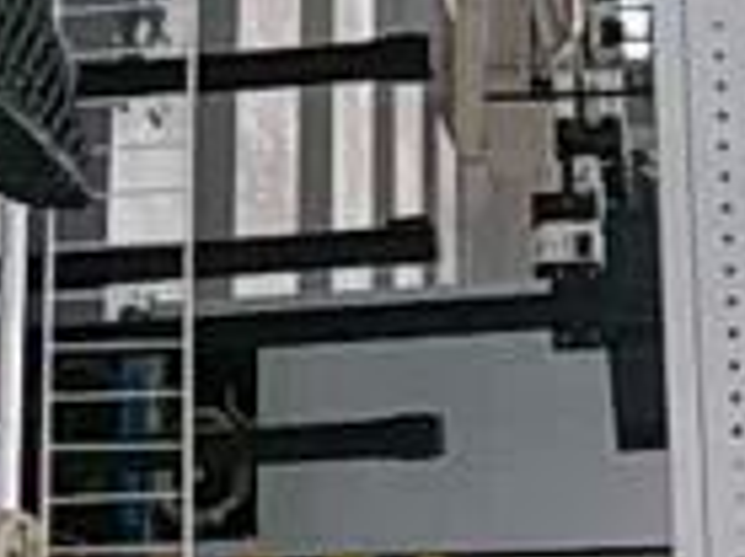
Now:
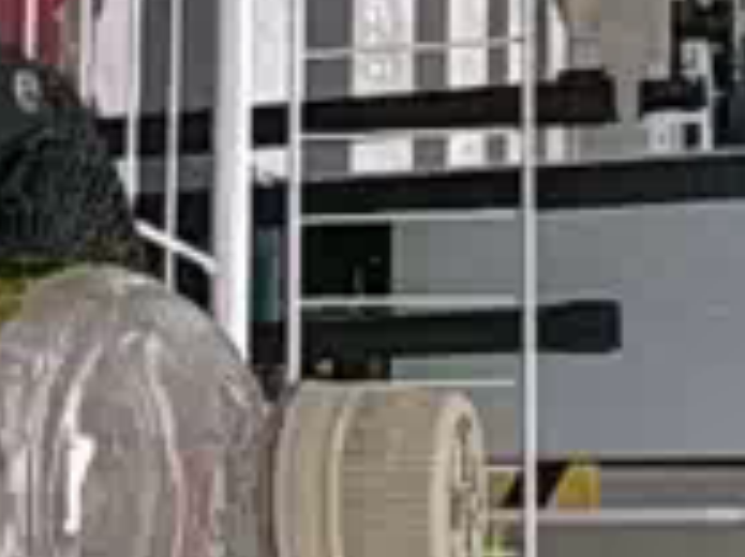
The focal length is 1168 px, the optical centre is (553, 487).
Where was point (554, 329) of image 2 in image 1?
[388, 438]
